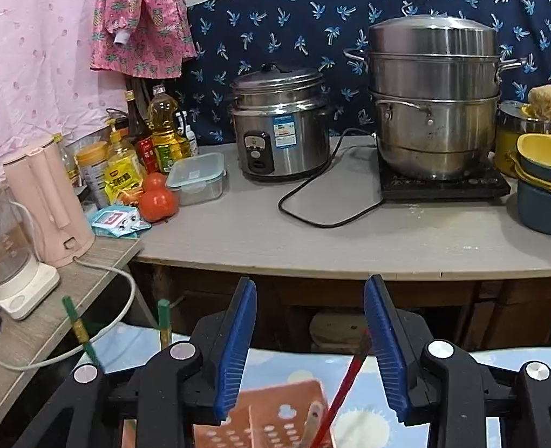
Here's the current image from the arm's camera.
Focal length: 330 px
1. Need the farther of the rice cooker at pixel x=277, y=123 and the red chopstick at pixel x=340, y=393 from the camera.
rice cooker
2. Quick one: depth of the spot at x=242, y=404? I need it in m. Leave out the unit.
0.245
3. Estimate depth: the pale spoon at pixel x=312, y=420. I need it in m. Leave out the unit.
0.254
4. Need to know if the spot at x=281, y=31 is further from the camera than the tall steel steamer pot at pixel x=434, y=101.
Yes
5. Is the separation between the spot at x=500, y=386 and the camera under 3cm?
No
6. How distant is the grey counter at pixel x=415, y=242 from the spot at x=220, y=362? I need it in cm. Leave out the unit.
53.4
